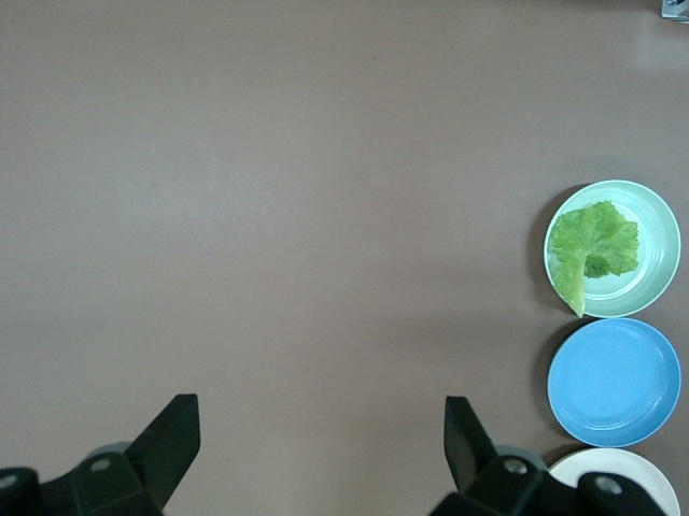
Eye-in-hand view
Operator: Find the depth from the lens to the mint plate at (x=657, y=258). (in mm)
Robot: 610 mm
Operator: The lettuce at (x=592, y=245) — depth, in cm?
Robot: 59.3 cm
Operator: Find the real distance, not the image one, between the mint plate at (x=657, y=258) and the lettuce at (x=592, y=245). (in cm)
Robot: 10.8 cm
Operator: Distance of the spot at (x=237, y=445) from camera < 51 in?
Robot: yes
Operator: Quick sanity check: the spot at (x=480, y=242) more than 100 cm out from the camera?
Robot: no
